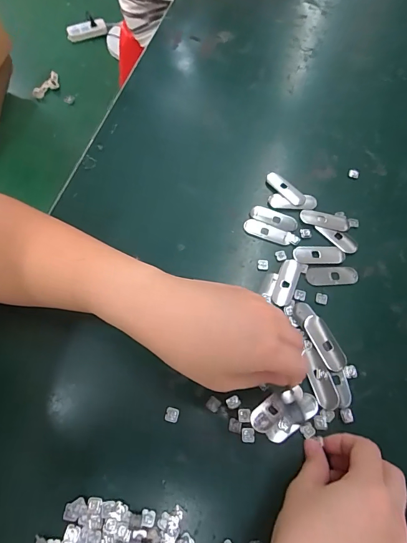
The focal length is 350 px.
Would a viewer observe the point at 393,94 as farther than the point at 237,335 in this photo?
Yes

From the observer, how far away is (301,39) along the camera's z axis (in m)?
0.488

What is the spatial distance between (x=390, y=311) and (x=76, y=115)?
1.327 meters

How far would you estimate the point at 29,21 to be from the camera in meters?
1.469

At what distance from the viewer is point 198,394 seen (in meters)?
0.295

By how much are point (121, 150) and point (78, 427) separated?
0.294 m

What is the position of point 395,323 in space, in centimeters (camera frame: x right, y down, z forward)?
(17.8, 4.8, 32.7)

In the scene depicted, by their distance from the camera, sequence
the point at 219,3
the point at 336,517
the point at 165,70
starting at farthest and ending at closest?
the point at 219,3 > the point at 165,70 > the point at 336,517

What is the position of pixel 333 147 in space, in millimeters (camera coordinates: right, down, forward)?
(154, -147, 418)

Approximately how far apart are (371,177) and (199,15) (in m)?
0.343

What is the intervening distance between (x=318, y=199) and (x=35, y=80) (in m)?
1.447

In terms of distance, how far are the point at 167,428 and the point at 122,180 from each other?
0.845 feet

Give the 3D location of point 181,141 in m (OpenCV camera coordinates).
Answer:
(-0.027, -0.154, 0.419)

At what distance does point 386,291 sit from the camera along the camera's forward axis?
33.7 centimetres

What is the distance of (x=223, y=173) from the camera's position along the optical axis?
0.394 meters

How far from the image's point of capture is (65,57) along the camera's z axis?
144.7 cm

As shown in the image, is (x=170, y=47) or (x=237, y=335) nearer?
(x=237, y=335)

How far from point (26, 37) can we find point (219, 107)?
57.20 inches

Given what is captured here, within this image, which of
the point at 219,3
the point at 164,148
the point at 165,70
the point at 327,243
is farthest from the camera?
the point at 219,3

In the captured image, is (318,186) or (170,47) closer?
(318,186)

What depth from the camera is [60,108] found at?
1.326 meters

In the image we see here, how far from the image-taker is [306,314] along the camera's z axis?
12.61 inches

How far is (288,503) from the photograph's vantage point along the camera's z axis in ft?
0.709
